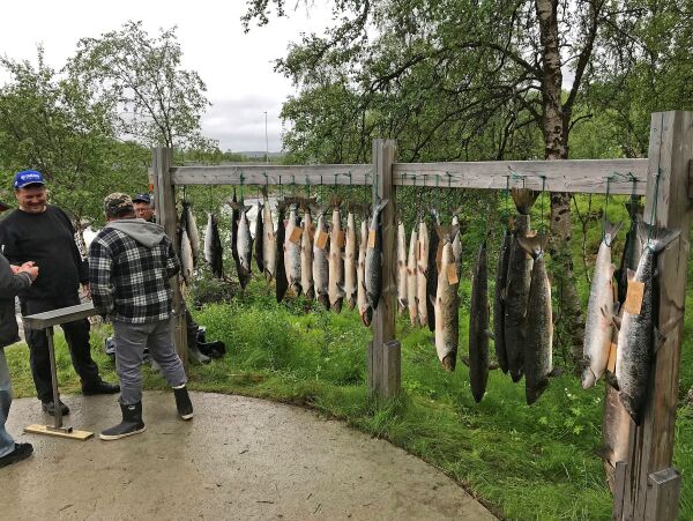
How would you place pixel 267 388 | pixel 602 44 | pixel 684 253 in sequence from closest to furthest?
pixel 684 253
pixel 267 388
pixel 602 44

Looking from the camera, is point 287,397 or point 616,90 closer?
point 287,397

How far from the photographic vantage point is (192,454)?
4133mm

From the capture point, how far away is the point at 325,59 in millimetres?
8953

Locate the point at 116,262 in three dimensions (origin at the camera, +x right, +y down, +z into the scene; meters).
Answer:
(-1.88, 0.02, 4.21)

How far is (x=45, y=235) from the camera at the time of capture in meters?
4.73

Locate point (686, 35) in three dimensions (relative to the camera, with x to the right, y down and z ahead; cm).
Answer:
(438, -290, 666)

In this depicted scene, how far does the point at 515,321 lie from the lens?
299 centimetres

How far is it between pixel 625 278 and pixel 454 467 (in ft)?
6.52

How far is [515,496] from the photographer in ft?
11.5

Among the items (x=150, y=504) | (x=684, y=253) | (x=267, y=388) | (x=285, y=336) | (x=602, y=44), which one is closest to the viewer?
(x=684, y=253)

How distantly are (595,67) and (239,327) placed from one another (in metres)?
6.67

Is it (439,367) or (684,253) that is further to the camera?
(439,367)

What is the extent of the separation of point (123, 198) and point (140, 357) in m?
1.37

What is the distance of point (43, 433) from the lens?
4.53 metres

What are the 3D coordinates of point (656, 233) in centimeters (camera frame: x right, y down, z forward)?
(147, -13, 245)

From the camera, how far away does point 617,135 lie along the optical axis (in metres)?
9.02

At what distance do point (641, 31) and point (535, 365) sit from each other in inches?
251

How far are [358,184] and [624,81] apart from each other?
5.33m

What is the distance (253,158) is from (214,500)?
16.9 meters

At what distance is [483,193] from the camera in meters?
7.38

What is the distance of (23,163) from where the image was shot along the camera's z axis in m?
9.47

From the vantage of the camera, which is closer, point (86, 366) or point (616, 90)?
point (86, 366)
